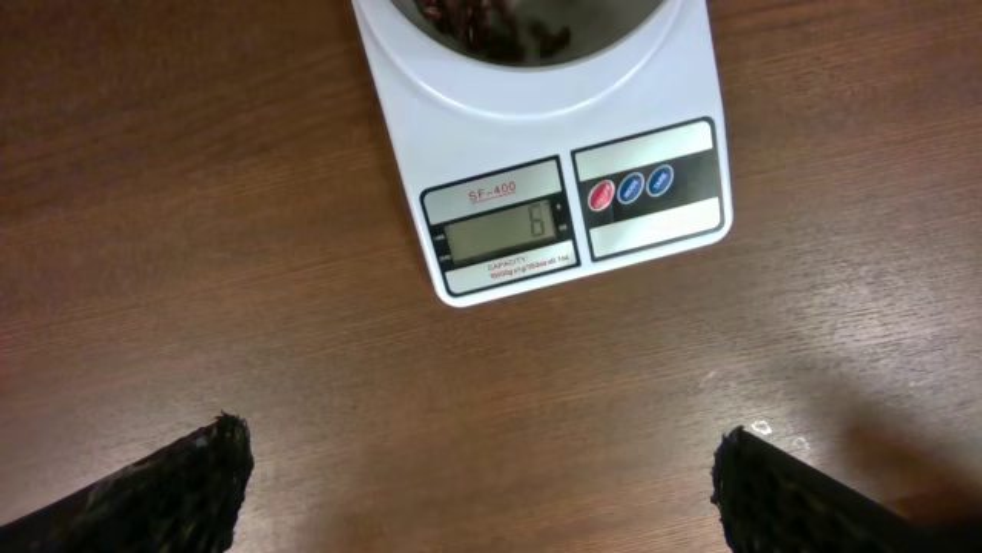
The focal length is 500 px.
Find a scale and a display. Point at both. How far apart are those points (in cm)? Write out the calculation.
Scale: at (563, 162), depth ≈ 23.4 cm
Display: at (519, 225), depth ≈ 24.2 cm
Difference in the image plane ≈ 3.5 cm
Depth difference = 24.2 − 23.4 = 0.8 cm
Straight-line distance = √(difference in the image plane² + depth difference²) = √(3.5² + 0.8²) = 3.6 cm
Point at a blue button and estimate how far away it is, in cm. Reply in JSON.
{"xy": [663, 175], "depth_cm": 23.8}
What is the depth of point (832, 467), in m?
0.291
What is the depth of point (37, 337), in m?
0.268
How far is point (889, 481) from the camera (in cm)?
29.3
